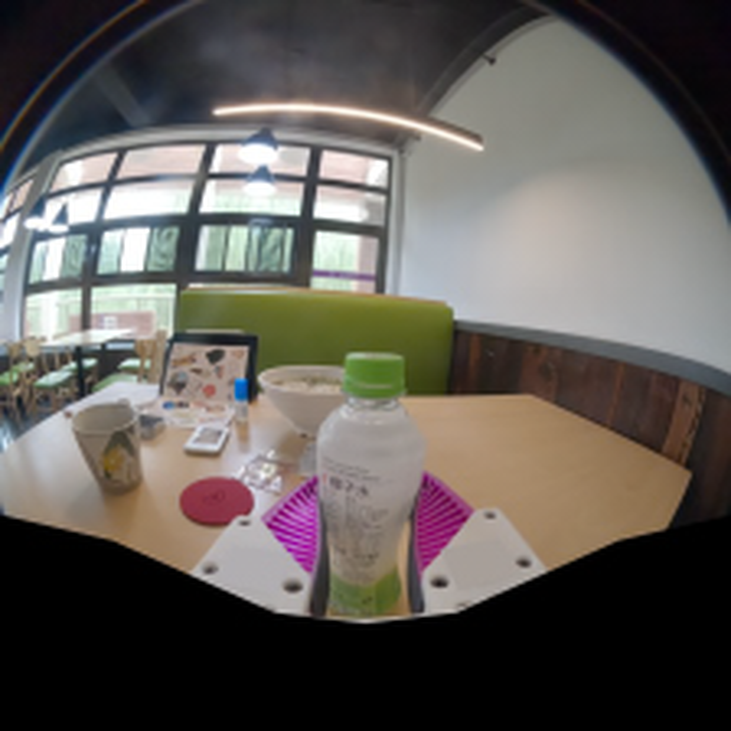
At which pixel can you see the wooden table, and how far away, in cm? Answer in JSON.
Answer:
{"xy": [556, 451], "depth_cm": 42.1}

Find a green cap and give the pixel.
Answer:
[376, 376]

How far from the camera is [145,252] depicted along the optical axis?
2219 millimetres

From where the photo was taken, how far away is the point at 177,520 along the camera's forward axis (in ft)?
0.687

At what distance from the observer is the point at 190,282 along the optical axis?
2.538 metres

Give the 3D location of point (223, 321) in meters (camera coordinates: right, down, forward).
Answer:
(-0.621, -0.188, 1.131)

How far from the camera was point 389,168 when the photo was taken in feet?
9.537

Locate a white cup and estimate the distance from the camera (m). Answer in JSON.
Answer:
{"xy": [298, 412], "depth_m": 0.427}

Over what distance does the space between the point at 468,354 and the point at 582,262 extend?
684 mm

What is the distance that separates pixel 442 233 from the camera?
2.006 m

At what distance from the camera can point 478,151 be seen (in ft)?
4.620

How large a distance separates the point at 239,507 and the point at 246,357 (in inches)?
17.69

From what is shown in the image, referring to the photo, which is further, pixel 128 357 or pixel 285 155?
pixel 285 155

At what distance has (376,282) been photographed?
324.6 centimetres

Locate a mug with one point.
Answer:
[112,445]

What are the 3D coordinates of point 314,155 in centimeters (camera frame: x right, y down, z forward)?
(-59.8, -245.9, 264.5)

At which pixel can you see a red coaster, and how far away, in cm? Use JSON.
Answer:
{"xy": [217, 500], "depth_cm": 25.8}

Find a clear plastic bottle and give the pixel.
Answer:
[370, 491]

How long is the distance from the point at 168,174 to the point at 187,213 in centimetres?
69.0

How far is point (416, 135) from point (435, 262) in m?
1.662

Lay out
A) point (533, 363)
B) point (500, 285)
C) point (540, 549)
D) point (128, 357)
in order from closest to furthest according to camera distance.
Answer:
1. point (540, 549)
2. point (533, 363)
3. point (500, 285)
4. point (128, 357)

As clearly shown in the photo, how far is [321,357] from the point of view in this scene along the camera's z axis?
1248mm

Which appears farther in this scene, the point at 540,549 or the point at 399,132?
the point at 399,132
